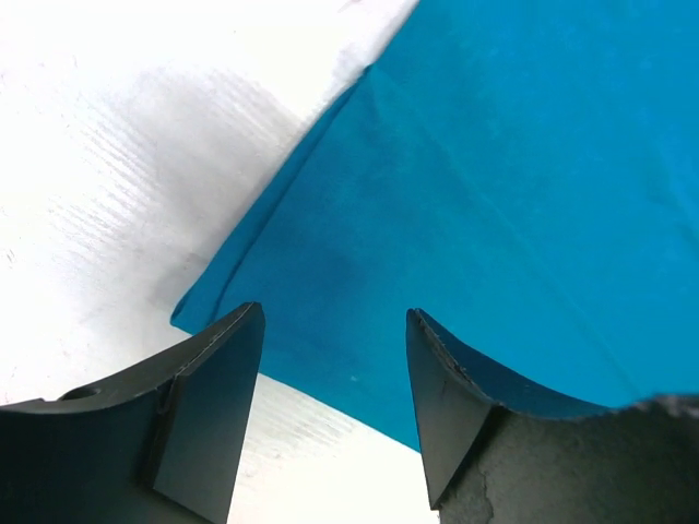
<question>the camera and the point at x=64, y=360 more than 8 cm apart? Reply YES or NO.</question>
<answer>YES</answer>
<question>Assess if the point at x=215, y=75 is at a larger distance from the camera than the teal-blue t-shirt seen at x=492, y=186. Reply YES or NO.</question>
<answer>NO</answer>
